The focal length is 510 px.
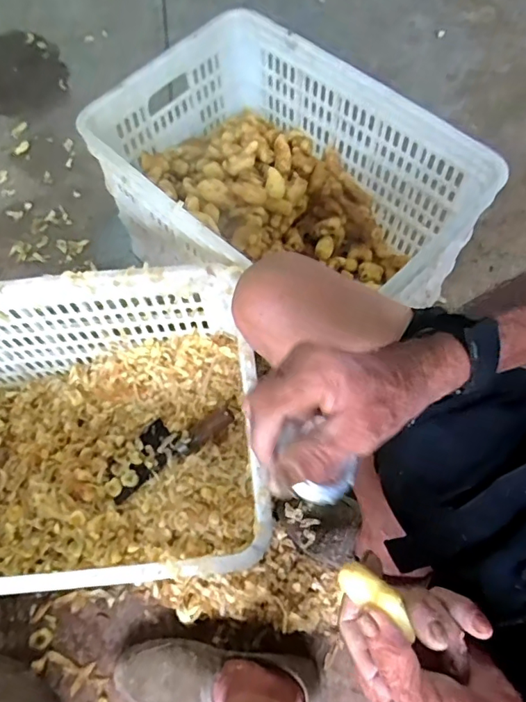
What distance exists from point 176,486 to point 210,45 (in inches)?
27.91

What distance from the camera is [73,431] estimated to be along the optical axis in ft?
2.568

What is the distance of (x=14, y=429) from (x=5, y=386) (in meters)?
0.087

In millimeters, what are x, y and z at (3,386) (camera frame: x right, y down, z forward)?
(-444, 63, 860)

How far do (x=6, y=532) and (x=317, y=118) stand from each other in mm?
834

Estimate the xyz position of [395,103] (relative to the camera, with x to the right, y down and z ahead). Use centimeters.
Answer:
(18.9, -35.3, 76.5)

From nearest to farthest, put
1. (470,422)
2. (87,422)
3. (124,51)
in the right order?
(470,422), (87,422), (124,51)

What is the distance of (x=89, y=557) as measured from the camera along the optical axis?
2.264 ft

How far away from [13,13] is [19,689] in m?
1.528

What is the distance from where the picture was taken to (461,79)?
3.876ft

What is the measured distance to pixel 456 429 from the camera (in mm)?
438

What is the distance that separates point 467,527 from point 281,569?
1.300ft

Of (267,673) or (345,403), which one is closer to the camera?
(345,403)

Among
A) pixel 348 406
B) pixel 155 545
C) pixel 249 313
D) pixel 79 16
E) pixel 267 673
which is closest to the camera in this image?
pixel 348 406

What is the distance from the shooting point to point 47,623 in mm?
723

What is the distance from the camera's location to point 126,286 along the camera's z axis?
641 mm

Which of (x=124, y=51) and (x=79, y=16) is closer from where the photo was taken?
(x=124, y=51)

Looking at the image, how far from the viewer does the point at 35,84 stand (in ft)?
4.154

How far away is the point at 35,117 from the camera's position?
125.1 cm

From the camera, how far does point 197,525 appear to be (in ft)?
2.318

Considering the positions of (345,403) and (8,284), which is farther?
(8,284)

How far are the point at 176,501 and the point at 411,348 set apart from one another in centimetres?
47.5

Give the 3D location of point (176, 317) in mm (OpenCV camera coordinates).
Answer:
(-124, -44, 724)
